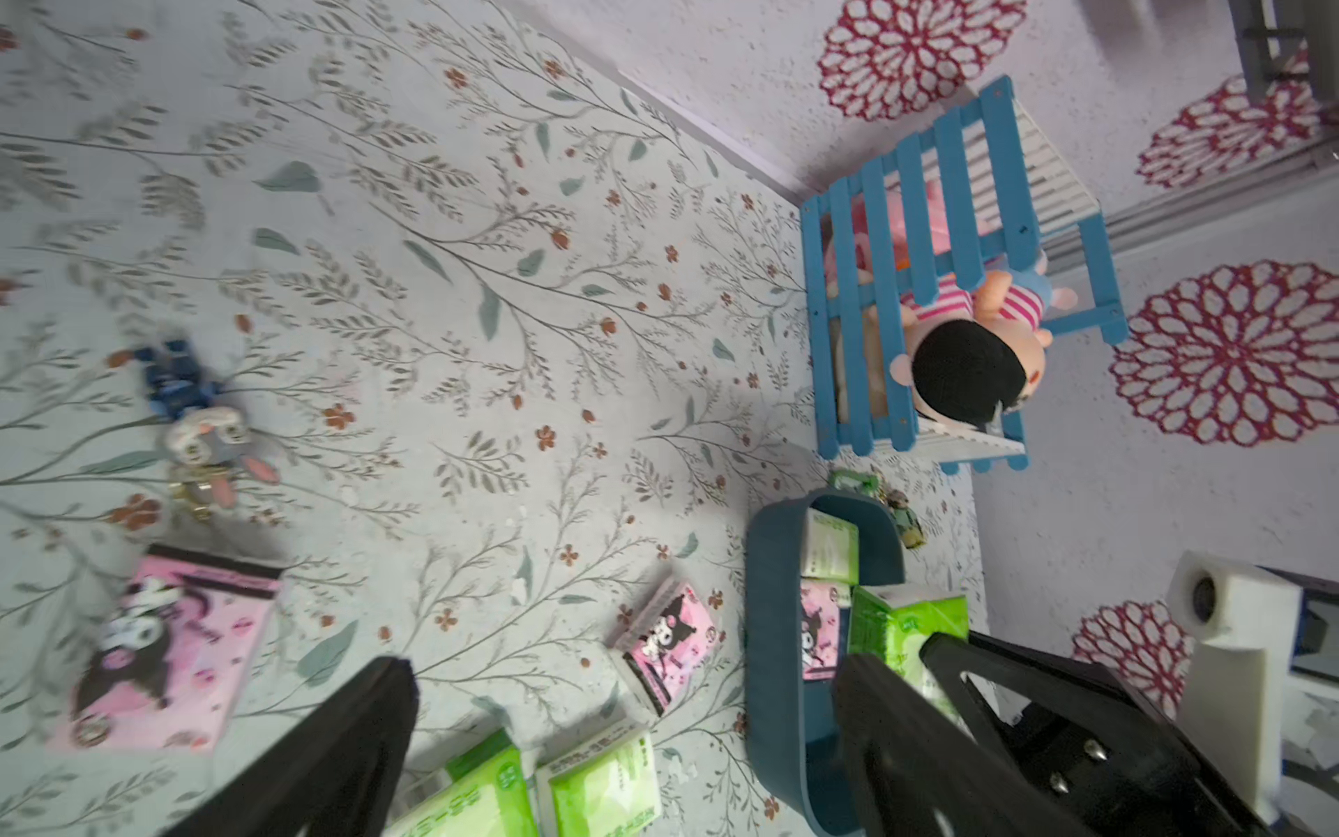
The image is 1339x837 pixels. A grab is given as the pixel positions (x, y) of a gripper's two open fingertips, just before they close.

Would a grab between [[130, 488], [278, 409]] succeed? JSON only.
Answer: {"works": true}

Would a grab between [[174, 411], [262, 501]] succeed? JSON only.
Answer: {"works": false, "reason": "finger_hits_object"}

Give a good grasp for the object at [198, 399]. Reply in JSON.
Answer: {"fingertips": [[138, 454], [268, 414]]}

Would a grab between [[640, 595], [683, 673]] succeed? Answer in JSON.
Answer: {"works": true}

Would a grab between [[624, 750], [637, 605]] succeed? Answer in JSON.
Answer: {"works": false, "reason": "slips"}

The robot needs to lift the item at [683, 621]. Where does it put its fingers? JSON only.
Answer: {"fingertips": [[594, 631], [665, 717]]}

